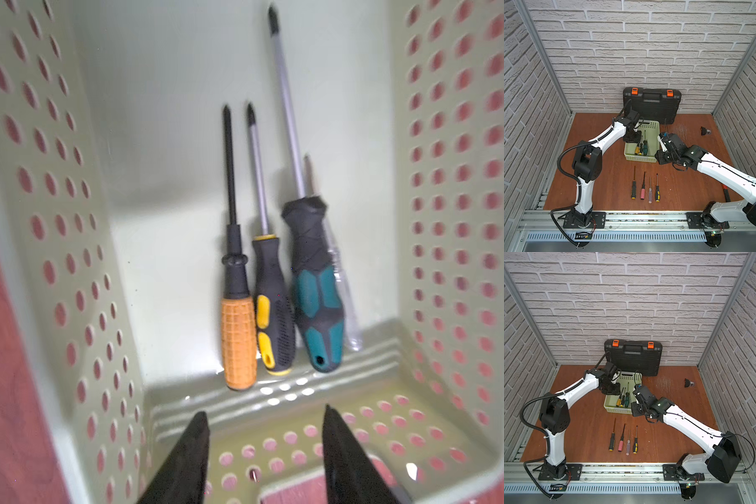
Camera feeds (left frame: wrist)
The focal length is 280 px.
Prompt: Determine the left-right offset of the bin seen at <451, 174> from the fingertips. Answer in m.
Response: About 0.106 m right, I think.

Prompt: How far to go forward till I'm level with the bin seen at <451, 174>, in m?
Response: Roughly 0.100 m.

